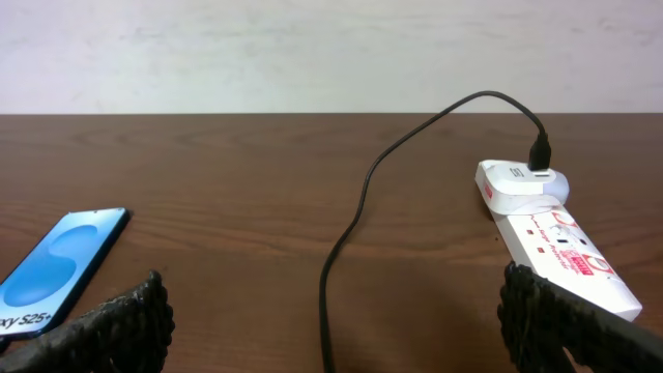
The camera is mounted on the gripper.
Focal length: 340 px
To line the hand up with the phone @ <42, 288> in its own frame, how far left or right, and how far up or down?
25.2 cm to the left and 13.3 cm down.
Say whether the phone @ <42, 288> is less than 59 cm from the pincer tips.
Yes.
